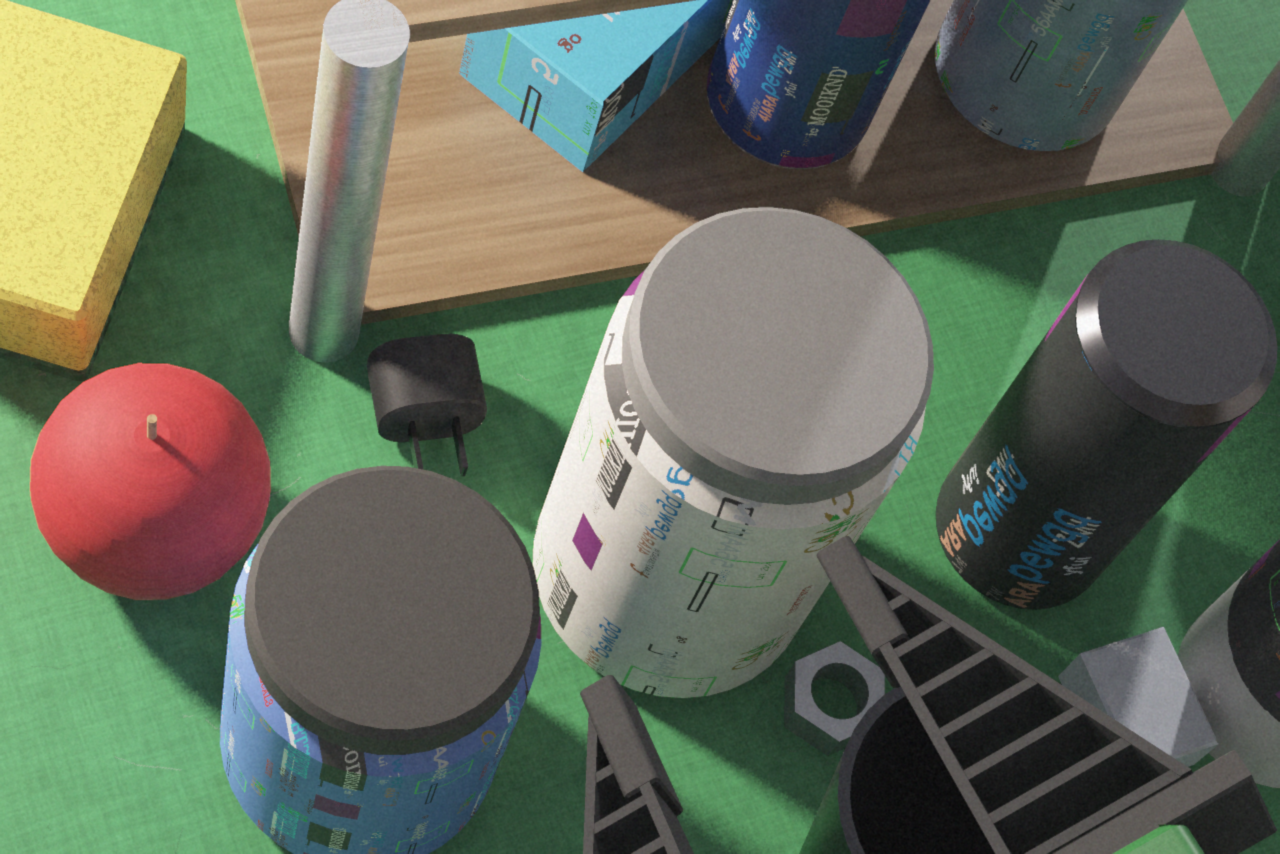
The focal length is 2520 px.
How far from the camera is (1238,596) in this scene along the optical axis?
2.299 ft

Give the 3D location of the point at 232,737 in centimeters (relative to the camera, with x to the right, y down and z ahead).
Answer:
(-10.3, 7.9, 63.8)

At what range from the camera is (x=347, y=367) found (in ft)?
2.407

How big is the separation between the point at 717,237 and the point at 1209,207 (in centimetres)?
26.9

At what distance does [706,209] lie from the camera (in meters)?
0.769

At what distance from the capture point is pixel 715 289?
0.596m

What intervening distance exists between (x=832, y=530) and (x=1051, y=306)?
209mm

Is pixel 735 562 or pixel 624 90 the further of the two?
pixel 624 90

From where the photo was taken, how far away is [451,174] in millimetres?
759

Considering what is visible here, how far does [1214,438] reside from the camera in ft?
2.085

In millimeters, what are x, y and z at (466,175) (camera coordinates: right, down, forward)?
(-52, -76, 759)

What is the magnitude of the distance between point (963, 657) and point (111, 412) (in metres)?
0.309

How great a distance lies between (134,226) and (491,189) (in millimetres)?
109

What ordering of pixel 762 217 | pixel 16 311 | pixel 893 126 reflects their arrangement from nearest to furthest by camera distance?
pixel 762 217 → pixel 16 311 → pixel 893 126

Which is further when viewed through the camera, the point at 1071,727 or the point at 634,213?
the point at 634,213

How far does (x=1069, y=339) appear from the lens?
635mm

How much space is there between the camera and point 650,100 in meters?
0.776

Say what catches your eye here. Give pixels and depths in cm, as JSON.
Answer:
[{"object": "jar", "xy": [377, 663], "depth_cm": 58.2}, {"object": "block", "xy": [1144, 693], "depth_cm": 71.1}]
